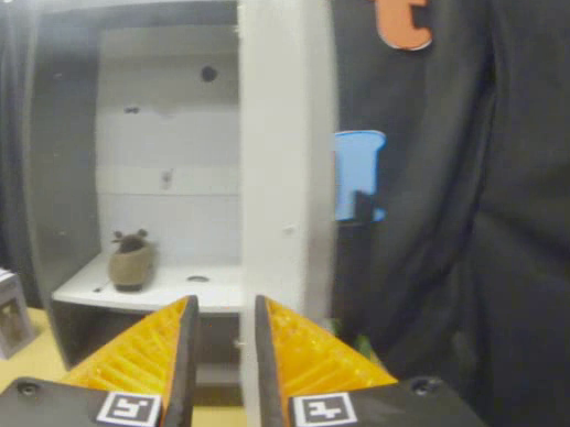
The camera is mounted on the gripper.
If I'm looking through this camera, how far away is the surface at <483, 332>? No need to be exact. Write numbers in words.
thirty-nine inches

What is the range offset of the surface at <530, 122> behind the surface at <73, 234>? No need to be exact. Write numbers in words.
seven inches

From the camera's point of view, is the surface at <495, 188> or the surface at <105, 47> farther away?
the surface at <495, 188>

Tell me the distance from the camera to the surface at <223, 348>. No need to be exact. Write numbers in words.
twenty-nine inches

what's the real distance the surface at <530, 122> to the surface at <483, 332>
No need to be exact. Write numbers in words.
twenty-nine inches

